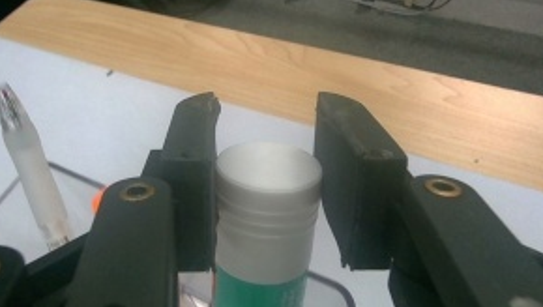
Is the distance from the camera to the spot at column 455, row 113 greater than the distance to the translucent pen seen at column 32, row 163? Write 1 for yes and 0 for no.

1

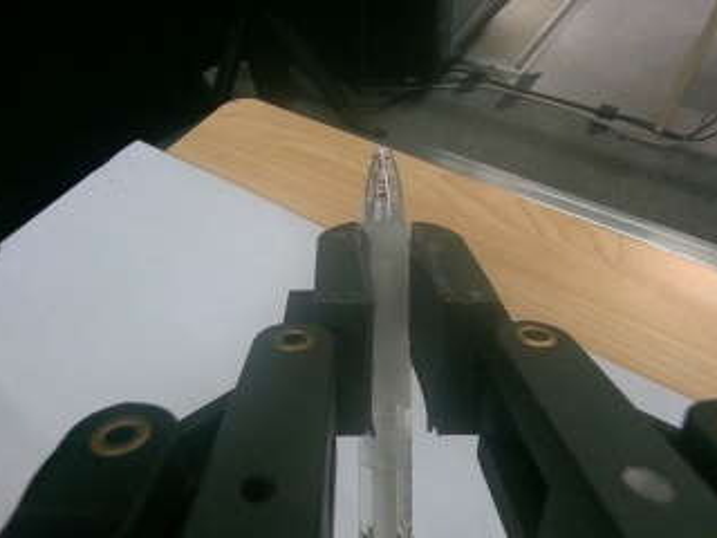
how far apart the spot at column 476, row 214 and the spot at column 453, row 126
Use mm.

1124 millimeters

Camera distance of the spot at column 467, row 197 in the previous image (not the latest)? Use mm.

74 millimeters

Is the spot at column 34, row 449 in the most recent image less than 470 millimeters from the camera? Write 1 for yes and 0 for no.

1

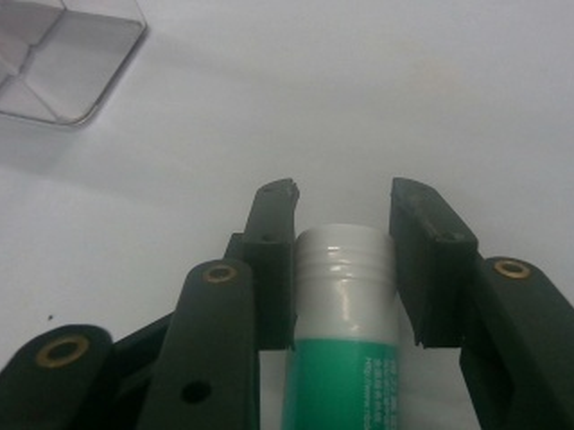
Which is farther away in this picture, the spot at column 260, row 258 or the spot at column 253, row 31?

The spot at column 253, row 31

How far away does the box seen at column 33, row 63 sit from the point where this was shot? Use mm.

165 millimeters

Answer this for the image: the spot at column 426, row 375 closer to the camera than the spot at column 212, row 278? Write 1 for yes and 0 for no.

0

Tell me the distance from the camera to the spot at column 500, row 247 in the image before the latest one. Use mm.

310 millimeters

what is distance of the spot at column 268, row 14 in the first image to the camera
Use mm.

1446 millimeters

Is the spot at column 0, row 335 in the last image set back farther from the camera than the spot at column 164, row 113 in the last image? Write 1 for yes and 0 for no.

0

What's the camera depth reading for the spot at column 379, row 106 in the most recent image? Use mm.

139 millimeters

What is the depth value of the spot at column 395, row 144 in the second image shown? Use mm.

1344 millimeters

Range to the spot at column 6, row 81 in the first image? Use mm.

329 millimeters

